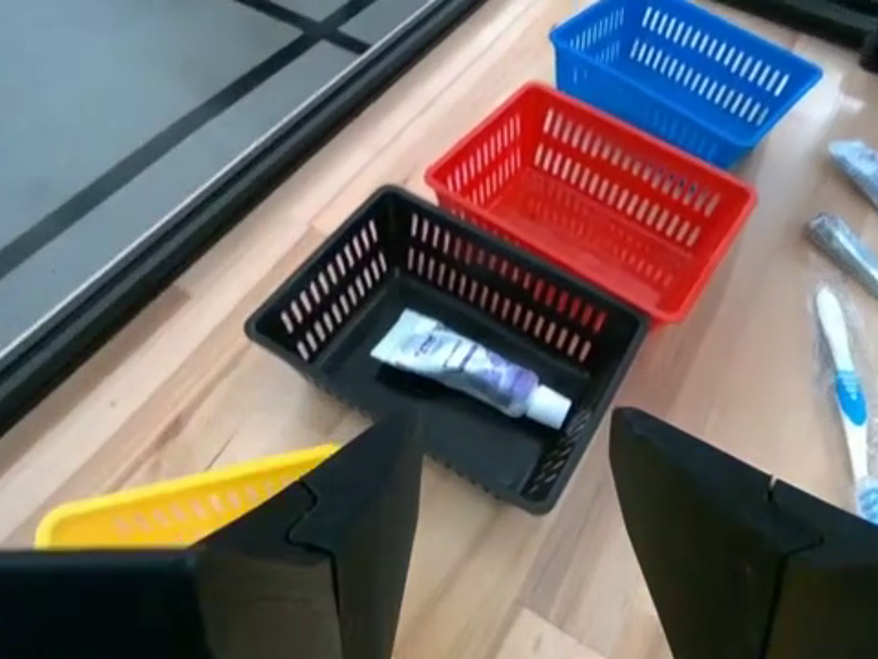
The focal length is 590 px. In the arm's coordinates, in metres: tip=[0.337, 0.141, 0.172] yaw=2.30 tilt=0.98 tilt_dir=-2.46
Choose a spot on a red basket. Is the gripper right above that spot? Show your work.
Red basket: pixel (556, 176)
Spot straight below the gripper: (466, 623)
Gap right in the image ≈ 0.057 m
Gap up in the image ≈ 0.259 m
Image right, in the arm's axes = (cos(yaw), sin(yaw)) = (cos(2.30), sin(2.30)) = (-0.666, 0.746)
Image up, in the arm's axes = (-sin(yaw), cos(yaw)) = (-0.746, -0.666)
Move = gap right × image right + gap up × image up = 0.057 × (-0.666, 0.746) + 0.259 × (-0.746, -0.666) = (-0.231, -0.130) m
Target = tip + move = (0.337, 0.141) + (-0.231, -0.130) = (0.106, 0.011) m
Length of the move = √((-0.231)² + (-0.130)²) = 0.265 m
Lined up (within 0.02 m)? 0.265 ≥ 0.02, so no
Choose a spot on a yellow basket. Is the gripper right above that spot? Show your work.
Yellow basket: pixel (165, 513)
Spot straight below the gripper: (466, 623)
Gap right in the image ≈ -0.118 m
Gap up in the image ≈ 0.028 m
Image right, in the arm's axes = (cos(yaw), sin(yaw)) = (cos(2.30), sin(2.30)) = (-0.666, 0.746)
Image up, in the arm's axes = (-sin(yaw), cos(yaw)) = (-0.746, -0.666)
Move = gap right × image right + gap up × image up = -0.118 × (-0.666, 0.746) + 0.028 × (-0.746, -0.666) = (0.058, -0.107) m
Target = tip + move = (0.337, 0.141) + (0.058, -0.107) = (0.395, 0.034) m
Length of the move = √(0.058² + (-0.107)²) = 0.122 m
Lined up (within 0.02 m)? 0.122 ≥ 0.02, so no
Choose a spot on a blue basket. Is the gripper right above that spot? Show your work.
Blue basket: pixel (657, 61)
Spot straight below the gripper: (466, 623)
Gap right in the image ≈ 0.147 m
Gap up in the image ≈ 0.389 m
Image right, in the arm's axes = (cos(yaw), sin(yaw)) = (cos(2.30), sin(2.30)) = (-0.666, 0.746)
Image up, in the arm's axes = (-sin(yaw), cos(yaw)) = (-0.746, -0.666)
Move = gap right × image right + gap up × image up = 0.147 × (-0.666, 0.746) + 0.389 × (-0.746, -0.666) = (-0.388, -0.149) m
Target = tip + move = (0.337, 0.141) + (-0.388, -0.149) = (-0.051, -0.008) m
Length of the move = √((-0.388)² + (-0.149)²) = 0.416 m
Lined up (within 0.02 m)? 0.416 ≥ 0.02, so no
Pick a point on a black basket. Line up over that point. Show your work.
Black basket: pixel (406, 259)
Spot straight below the gripper: (466, 623)
Gap right in the image ≈ -0.035 m
Gap up in the image ≈ 0.183 m
Image right, in the arm's axes = (cos(yaw), sin(yaw)) = (cos(2.30), sin(2.30)) = (-0.666, 0.746)
Image up, in the arm's axes = (-sin(yaw), cos(yaw)) = (-0.746, -0.666)
Move = gap right × image right + gap up × image up = -0.035 × (-0.666, 0.746) + 0.183 × (-0.746, -0.666) = (-0.113, -0.148) m
Target = tip + move = (0.337, 0.141) + (-0.113, -0.148) = (0.224, -0.007) m
Length of the move = √((-0.113)² + (-0.148)²) = 0.186 m
Lined up already (within 0.02 m)? 0.186 ≥ 0.02, so no
